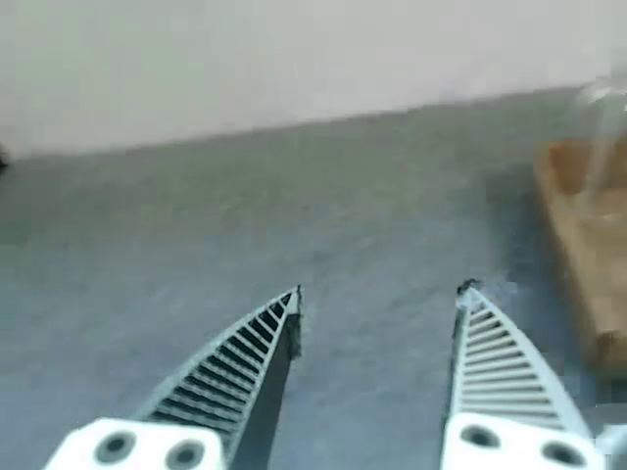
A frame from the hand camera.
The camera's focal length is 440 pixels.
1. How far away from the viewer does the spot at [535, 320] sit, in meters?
0.255 m.
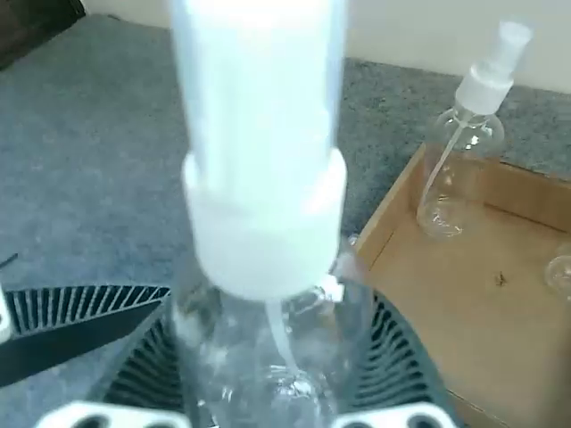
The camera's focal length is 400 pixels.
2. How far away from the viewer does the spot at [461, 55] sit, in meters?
0.392 m.
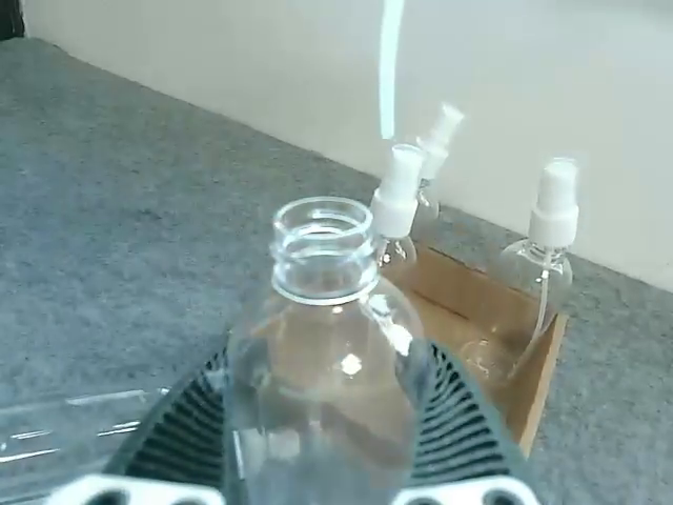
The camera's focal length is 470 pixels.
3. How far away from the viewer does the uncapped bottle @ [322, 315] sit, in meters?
0.098 m.
